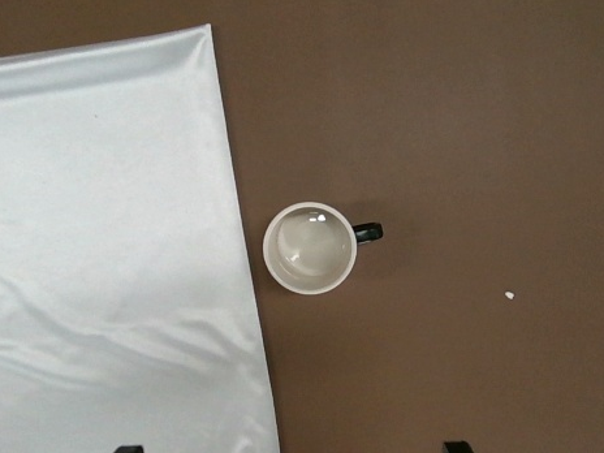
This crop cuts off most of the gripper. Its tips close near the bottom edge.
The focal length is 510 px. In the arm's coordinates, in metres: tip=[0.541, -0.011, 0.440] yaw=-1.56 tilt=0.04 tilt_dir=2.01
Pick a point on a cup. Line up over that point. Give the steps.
Cup: at (309, 246)
Where the gripper would land: (329, 268)
Gap right in the picture ≈ -0.023 m
Gap up in the picture ≈ 0.026 m
Picture right, in the arm's axes = (cos(yaw), sin(yaw)) = (cos(-1.56), sin(-1.56)) = (0.011, -1.000)
Picture up, in the arm's axes = (-sin(yaw), cos(yaw)) = (1.000, 0.011)
Move = gap right * picture right + gap up * picture up = -0.023 * (0.011, -1.000) + 0.026 * (1.000, 0.011) = (0.026, 0.023) m
Target = tip + move = (0.541, -0.011) + (0.026, 0.023) = (0.567, 0.012) m
Length of the move = sqrt(0.026^2 + 0.023^2) = 0.035 m
Already lined up (within 0.02 m)? 0.035 >= 0.02, so no
